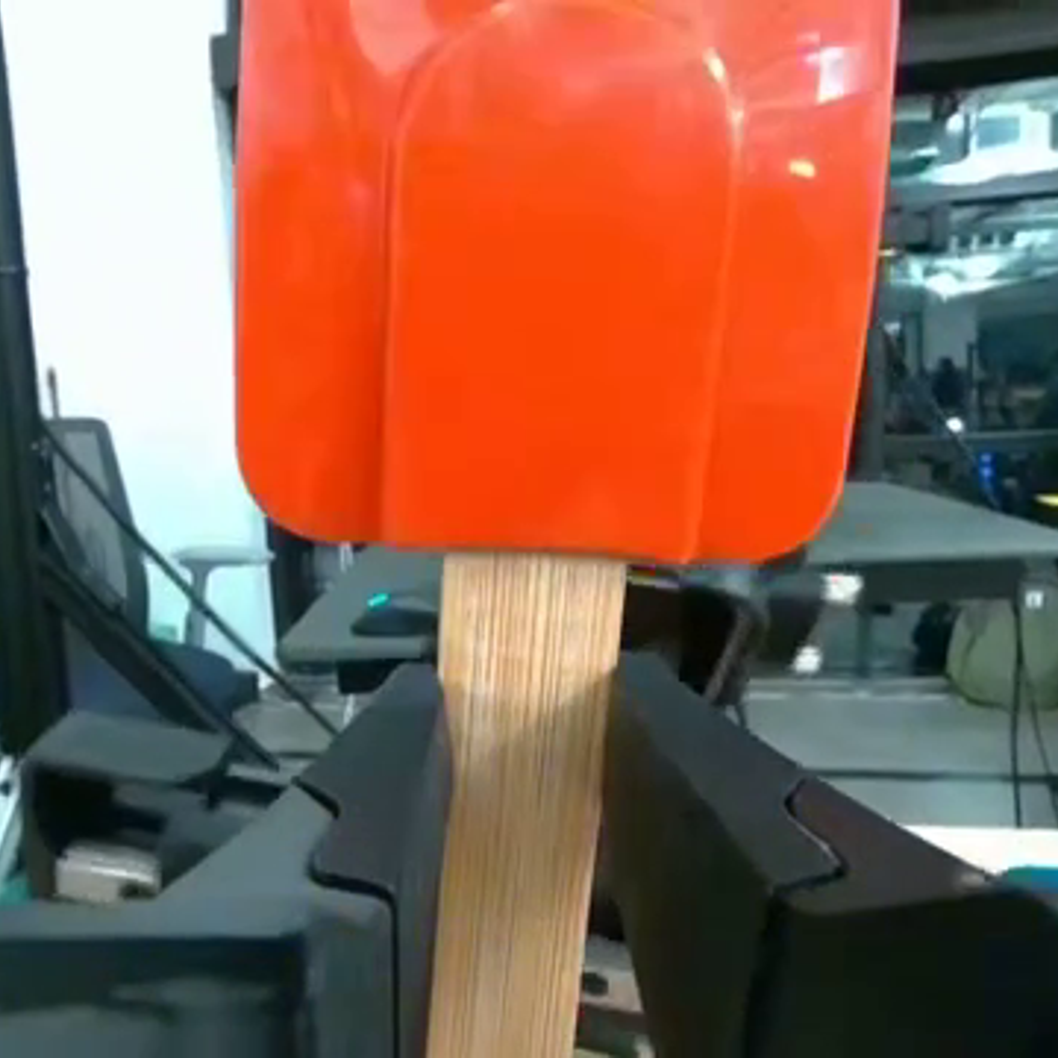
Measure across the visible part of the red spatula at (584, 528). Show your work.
Physical size ≈ 5.1 cm
Endpoints: (292, 528), (815, 528)
Size in pixels = 815 − 292 = 523 px
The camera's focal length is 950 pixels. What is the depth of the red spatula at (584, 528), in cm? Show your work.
Depth = focal length × physical size / size in pixels = 950 × 5.1 / 523 = 9.3 cm
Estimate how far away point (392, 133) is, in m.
0.086
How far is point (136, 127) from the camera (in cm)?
335.1
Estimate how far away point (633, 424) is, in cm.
9.0
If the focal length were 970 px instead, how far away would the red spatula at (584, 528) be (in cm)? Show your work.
Depth = focal length × physical size / size in pixels = 970 × 5.1 / 523 = 9.5 cm
